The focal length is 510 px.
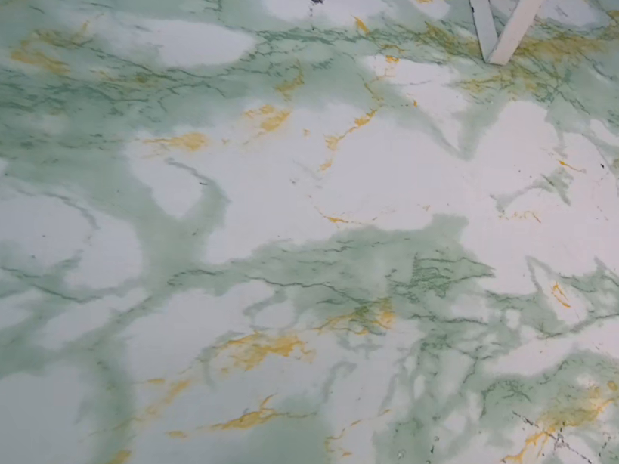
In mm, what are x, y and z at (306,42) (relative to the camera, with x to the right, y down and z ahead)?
(2, -82, 256)

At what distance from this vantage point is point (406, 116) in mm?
245

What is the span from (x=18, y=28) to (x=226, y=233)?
10.2cm

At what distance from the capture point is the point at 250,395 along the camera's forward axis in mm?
189

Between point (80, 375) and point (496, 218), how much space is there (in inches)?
6.42

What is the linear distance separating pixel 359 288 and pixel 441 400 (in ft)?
0.173

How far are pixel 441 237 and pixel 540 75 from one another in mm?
120

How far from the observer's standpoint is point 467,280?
21.2cm

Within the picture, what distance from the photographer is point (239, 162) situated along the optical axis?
227 millimetres

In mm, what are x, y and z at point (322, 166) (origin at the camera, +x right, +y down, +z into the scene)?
(8, -26, 229)

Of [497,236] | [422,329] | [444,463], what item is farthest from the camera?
[497,236]

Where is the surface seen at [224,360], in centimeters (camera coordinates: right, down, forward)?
(-2.6, 4.1, 19.3)

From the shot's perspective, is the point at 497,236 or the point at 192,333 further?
the point at 497,236

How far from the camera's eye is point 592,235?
0.227 m

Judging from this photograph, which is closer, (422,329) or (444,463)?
(444,463)

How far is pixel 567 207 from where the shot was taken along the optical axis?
23.3 centimetres

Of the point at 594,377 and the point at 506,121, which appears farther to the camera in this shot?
the point at 506,121

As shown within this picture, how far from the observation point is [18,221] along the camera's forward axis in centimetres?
21.0

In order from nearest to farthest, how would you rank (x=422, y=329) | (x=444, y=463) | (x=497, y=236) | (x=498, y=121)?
(x=444, y=463) < (x=422, y=329) < (x=497, y=236) < (x=498, y=121)

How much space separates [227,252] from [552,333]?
0.445 ft

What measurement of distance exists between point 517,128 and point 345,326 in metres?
0.134

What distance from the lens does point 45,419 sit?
18.4 cm

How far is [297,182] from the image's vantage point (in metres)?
0.225
